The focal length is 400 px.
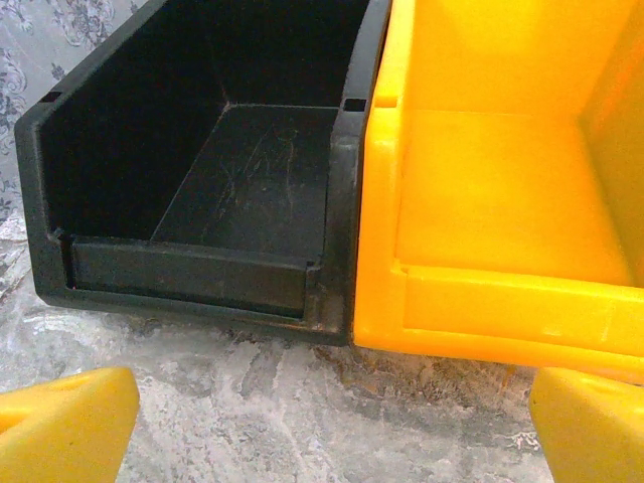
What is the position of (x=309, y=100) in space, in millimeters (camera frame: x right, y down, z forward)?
(-11, -93, 258)

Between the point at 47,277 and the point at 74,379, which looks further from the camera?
the point at 47,277

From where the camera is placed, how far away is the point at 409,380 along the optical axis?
0.485ft

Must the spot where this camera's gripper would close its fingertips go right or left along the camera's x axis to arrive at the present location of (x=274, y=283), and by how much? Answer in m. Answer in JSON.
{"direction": "left", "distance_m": 0.019}

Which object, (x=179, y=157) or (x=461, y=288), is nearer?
(x=461, y=288)

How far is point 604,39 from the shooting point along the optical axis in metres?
0.194

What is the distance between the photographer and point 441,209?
19.6cm

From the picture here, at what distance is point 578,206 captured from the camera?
19.0 cm

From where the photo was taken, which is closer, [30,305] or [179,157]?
[30,305]

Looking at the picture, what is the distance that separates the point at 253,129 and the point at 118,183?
101 millimetres

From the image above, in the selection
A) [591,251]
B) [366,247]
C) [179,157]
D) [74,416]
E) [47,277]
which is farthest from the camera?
[179,157]

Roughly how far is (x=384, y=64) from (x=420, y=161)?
0.089 meters

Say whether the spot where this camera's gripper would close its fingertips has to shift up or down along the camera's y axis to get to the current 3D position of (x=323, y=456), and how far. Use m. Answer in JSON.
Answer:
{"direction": "down", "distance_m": 0.038}

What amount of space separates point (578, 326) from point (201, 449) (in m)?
0.130

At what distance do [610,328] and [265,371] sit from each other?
11.7 centimetres

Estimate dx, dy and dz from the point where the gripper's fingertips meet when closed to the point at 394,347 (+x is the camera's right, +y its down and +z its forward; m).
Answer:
(0.020, -0.001, 0.033)

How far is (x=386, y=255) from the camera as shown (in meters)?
0.119

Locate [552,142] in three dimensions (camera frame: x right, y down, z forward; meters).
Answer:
(0.126, -0.056, 0.218)

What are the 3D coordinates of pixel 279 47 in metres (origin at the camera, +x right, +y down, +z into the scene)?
(-0.029, -0.118, 0.238)

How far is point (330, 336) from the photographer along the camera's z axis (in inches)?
5.17

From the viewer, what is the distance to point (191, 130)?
229mm

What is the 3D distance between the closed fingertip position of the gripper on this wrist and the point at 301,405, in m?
0.059

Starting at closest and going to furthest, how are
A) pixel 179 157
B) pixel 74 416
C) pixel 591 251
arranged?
pixel 74 416
pixel 591 251
pixel 179 157

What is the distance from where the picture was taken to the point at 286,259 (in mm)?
132

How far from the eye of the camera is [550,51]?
0.203 m

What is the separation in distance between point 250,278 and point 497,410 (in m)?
0.099
